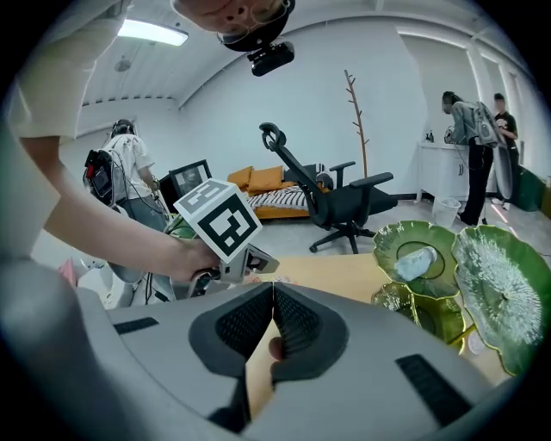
Prompt: I'd like to know how much farther pixel 166,146 is than pixel 380,282 from where the camera is. [centimetres]
Response: 161.8 centimeters.

Prompt: Pixel 296,188 is it farther from camera than pixel 355,282? Return a boolean.
Response: True

Prompt: Checking: how far is pixel 177,204 from my camera right now? [centimetres]
Response: 13.6 centimeters.

Prompt: What depth would a depth sensor at the camera report for pixel 182,295? [centimetres]
Response: 14.9 centimeters.

Prompt: From the camera, how far is pixel 174,149? [centimetres]
Response: 203.8 centimeters.

Prompt: I'd like to know the distance between pixel 296,188 and pixel 355,282. [centimetres]
Response: 126.6 centimeters.

Prompt: what is distance between pixel 380,282 and pixel 182,295
[centimetres]
Response: 45.9 centimeters.

Prompt: Tell me how far it is between pixel 177,204 and pixel 174,149. [centimetres]
Response: 300.2 centimeters.

